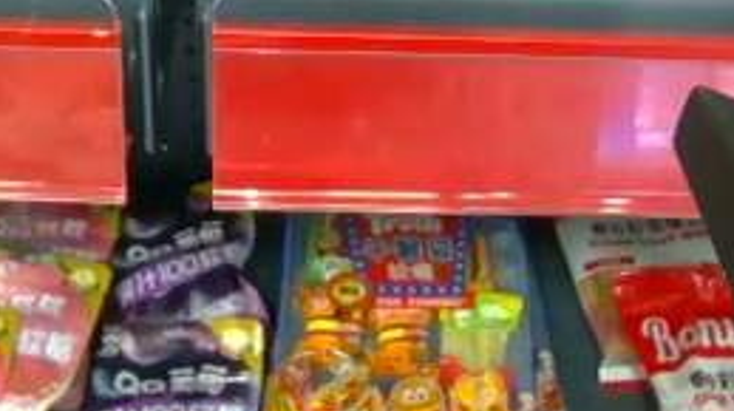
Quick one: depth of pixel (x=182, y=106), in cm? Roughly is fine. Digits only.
22

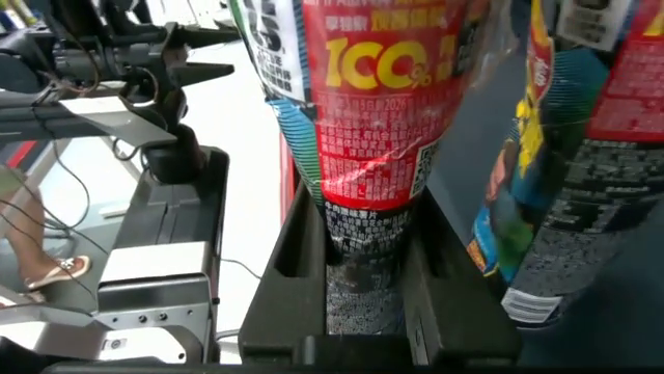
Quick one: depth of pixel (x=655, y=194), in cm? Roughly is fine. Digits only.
11

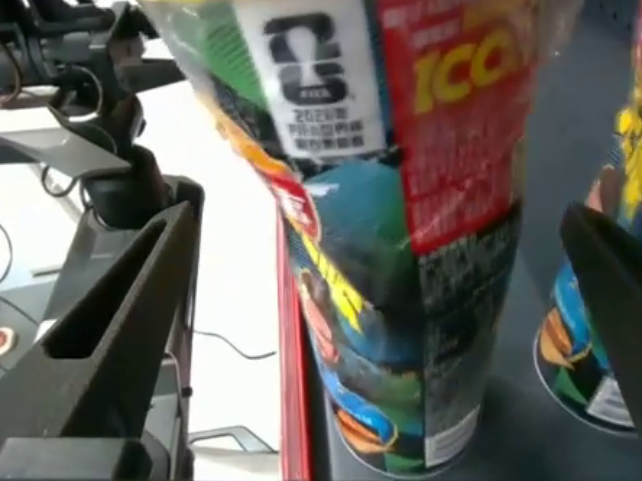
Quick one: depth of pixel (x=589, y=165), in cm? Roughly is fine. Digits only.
31

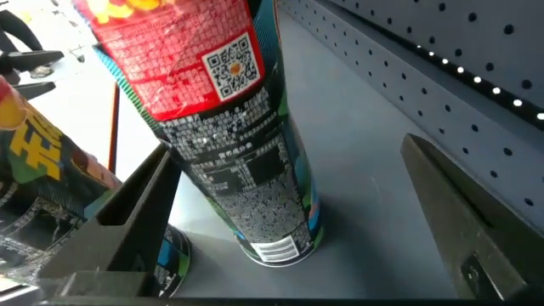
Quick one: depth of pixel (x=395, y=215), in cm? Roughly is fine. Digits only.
21

